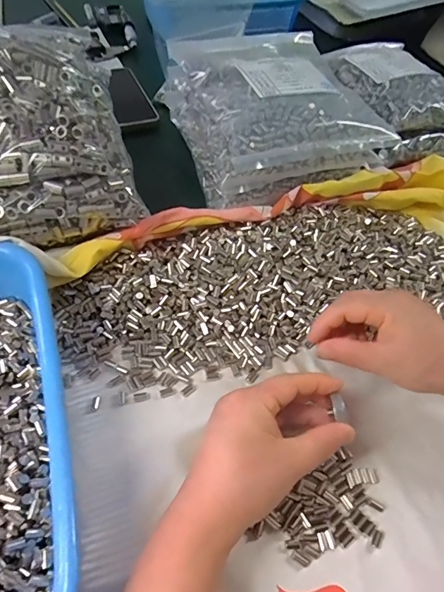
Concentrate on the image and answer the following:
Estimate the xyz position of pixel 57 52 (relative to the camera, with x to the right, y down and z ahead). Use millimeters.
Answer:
(-150, -221, 372)

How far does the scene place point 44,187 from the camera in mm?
324

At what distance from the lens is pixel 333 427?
0.27 metres

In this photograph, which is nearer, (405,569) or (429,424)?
(405,569)

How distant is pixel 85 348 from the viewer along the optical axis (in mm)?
350

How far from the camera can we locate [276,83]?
0.42 meters

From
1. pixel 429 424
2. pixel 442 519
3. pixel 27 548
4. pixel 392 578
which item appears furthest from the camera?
pixel 429 424

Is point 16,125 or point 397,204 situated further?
point 397,204

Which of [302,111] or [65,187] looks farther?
[302,111]

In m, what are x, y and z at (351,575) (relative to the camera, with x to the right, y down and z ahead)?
(0.085, 0.184, 0.270)

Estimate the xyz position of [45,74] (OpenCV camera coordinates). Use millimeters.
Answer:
(-153, -192, 355)

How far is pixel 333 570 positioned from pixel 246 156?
340 mm

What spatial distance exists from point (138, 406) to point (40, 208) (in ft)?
0.57

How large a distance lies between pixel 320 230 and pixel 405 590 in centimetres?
31.3

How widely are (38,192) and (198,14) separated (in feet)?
1.64

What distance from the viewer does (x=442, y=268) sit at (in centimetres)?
43.7

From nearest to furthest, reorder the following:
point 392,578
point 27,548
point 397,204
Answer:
point 27,548, point 392,578, point 397,204

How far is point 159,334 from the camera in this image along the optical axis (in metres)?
0.36

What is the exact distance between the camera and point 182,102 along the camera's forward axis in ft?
1.63

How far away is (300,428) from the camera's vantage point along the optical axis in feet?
1.00

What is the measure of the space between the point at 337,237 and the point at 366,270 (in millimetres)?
51

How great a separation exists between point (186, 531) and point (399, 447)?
18.8 centimetres

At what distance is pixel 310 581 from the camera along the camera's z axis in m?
0.27
